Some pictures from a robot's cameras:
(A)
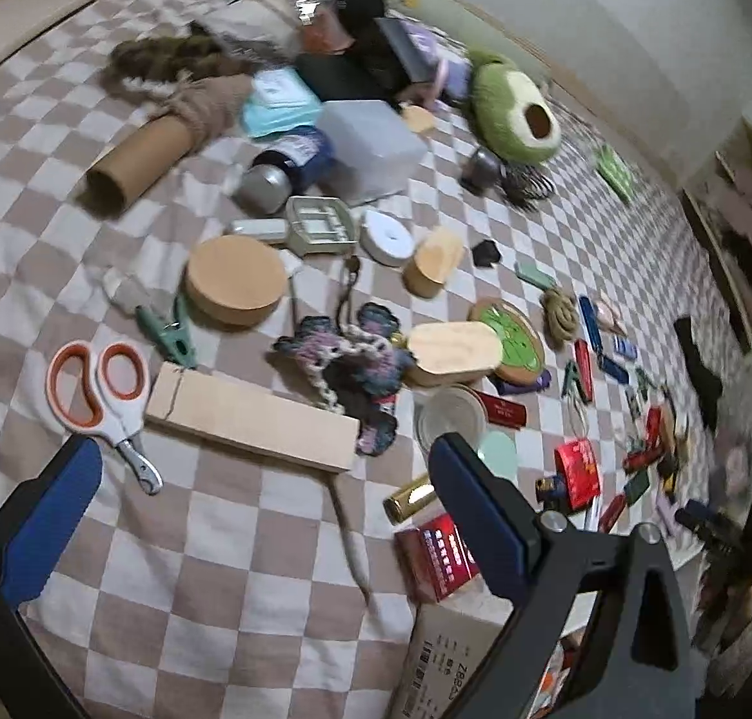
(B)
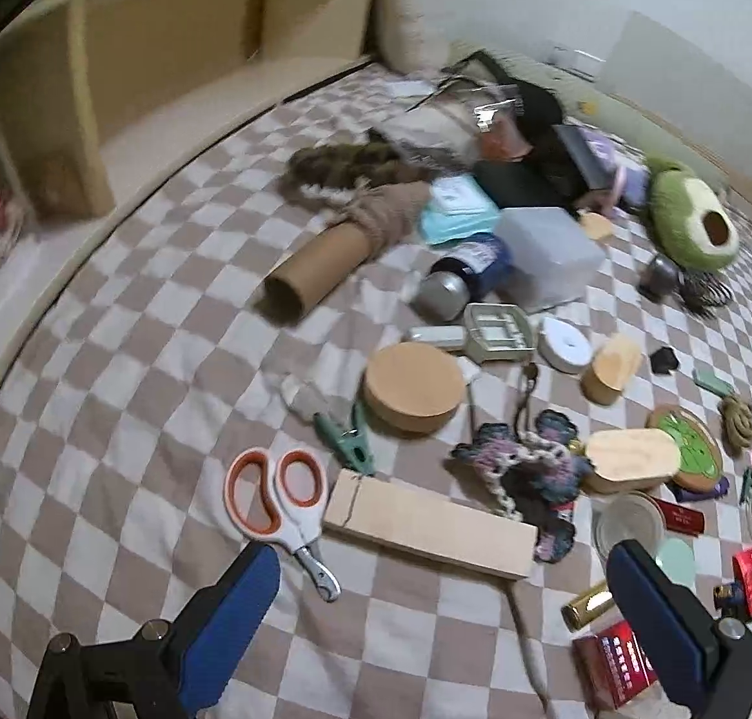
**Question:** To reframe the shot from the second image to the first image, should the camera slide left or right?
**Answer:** Right.

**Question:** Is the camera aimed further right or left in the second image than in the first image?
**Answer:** Left.

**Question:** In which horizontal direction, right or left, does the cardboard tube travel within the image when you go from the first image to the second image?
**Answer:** Right.

